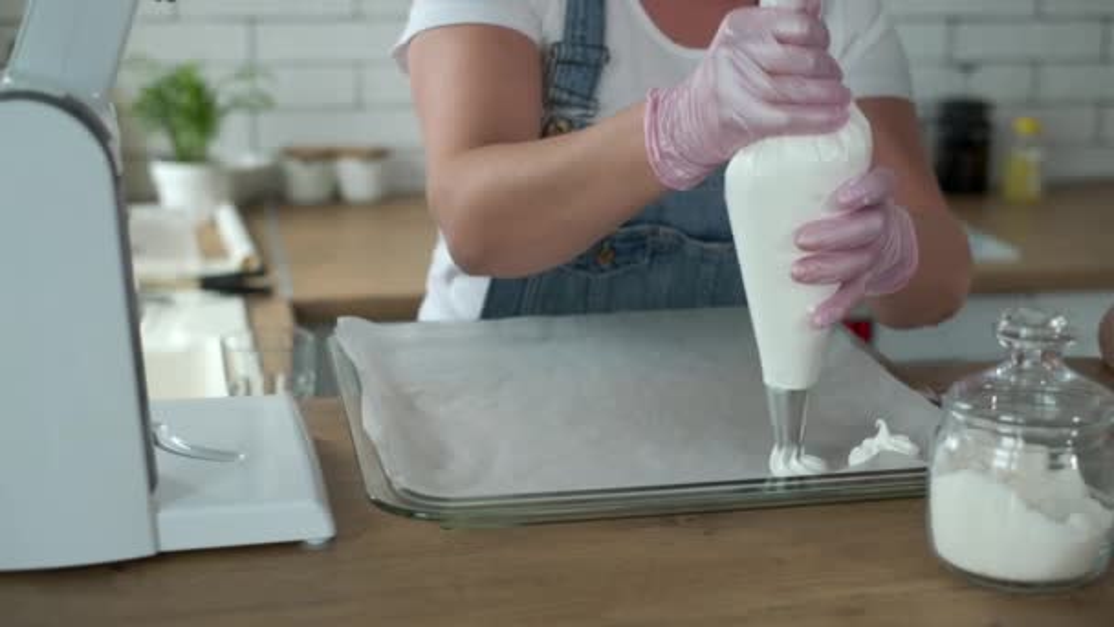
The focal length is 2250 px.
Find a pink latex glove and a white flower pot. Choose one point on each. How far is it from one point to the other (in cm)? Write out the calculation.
Pink latex glove: pixel (858, 246), depth ≈ 147.0 cm
White flower pot: pixel (191, 186), depth ≈ 292.1 cm
Gap across the image ≈ 68.3 cm
Depth gap = 292.1 − 147.0 = 145.1 cm
Total distance = √(gap across the image² + depth gap²) = √(68.3² + 145.1²) = 160.4 cm
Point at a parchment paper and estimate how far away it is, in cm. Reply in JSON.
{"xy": [601, 404], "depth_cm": 164.3}
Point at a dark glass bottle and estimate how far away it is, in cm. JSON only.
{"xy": [964, 147], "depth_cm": 315.0}
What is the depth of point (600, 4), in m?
1.950
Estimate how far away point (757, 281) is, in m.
1.437
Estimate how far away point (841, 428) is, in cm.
159.3
